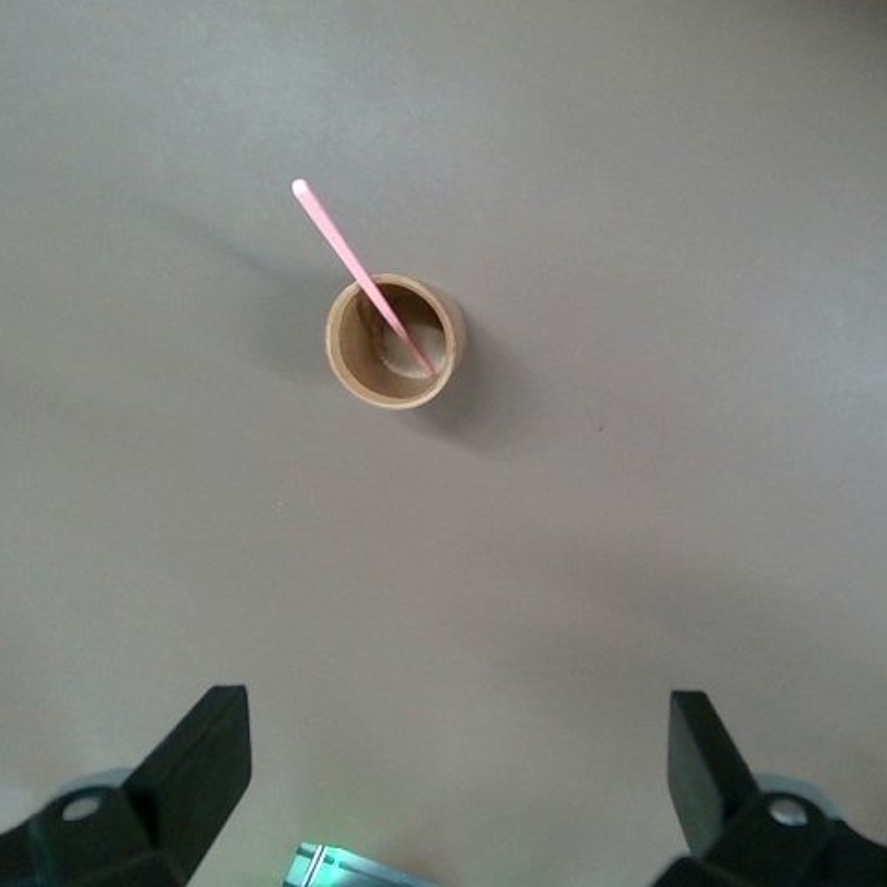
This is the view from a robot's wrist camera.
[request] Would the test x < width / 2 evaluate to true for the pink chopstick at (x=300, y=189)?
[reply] yes
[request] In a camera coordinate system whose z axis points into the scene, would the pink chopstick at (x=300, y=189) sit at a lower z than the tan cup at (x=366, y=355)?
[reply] yes
